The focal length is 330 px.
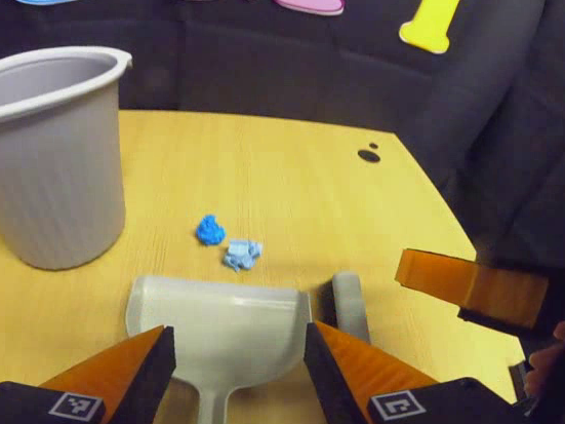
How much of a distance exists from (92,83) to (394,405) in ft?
0.79

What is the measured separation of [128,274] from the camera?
302 millimetres

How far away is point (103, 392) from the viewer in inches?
2.97

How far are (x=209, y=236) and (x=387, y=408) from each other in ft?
0.98

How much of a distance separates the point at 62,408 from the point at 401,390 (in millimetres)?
100

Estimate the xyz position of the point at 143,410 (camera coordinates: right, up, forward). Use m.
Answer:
(-0.045, -0.079, 0.087)

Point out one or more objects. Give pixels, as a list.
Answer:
- pale grey dustpan [219,328]
- small pale broom [348,304]
- grey garbage bin [35,153]

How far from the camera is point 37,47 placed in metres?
0.39

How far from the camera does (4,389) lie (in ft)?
0.18

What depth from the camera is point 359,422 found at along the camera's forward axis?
7.3 cm

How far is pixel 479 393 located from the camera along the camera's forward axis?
0.07 meters

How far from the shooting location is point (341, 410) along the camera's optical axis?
0.09 metres

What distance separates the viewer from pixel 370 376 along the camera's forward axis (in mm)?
97

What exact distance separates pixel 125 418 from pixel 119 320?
221 millimetres

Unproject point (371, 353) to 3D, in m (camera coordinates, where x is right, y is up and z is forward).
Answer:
(0.036, -0.061, 0.113)
